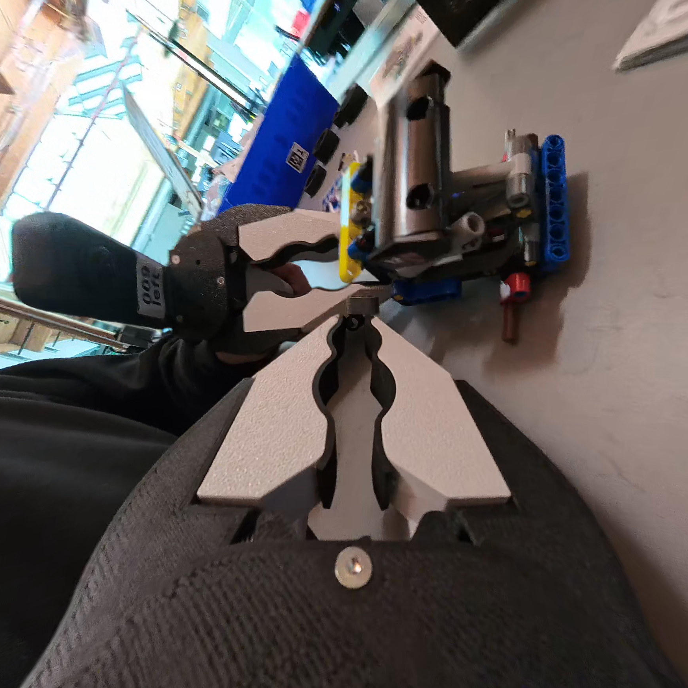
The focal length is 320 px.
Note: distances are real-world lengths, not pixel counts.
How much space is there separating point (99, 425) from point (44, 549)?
4.95 inches

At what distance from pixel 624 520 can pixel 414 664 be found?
0.07m

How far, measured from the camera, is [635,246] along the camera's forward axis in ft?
0.33

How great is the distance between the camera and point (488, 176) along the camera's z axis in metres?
0.11

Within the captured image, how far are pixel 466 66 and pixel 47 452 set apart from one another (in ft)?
1.44

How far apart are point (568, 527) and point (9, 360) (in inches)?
264.34

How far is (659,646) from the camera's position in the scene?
67mm

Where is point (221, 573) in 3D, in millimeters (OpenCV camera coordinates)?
(-19, 35, 49)

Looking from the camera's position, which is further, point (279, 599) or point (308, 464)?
point (308, 464)

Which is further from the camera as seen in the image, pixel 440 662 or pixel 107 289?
pixel 107 289

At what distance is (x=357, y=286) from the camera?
0.18 m

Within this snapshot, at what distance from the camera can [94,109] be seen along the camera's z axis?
472.2 cm

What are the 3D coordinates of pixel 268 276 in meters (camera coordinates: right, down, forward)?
(-0.053, -0.048, 0.229)

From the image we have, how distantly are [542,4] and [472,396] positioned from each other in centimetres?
25.9

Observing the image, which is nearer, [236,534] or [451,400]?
[236,534]

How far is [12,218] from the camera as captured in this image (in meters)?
4.33

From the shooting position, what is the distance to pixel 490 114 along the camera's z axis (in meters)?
0.19

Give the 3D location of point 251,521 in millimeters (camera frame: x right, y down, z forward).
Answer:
(-18, 34, 61)

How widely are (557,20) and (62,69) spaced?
619.3 cm

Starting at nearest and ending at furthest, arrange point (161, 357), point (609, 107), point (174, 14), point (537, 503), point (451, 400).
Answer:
1. point (537, 503)
2. point (451, 400)
3. point (609, 107)
4. point (161, 357)
5. point (174, 14)

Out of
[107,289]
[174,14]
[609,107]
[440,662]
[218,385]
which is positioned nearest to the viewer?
[440,662]

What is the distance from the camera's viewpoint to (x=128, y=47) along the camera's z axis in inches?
175.87

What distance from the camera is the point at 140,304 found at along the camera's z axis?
194mm
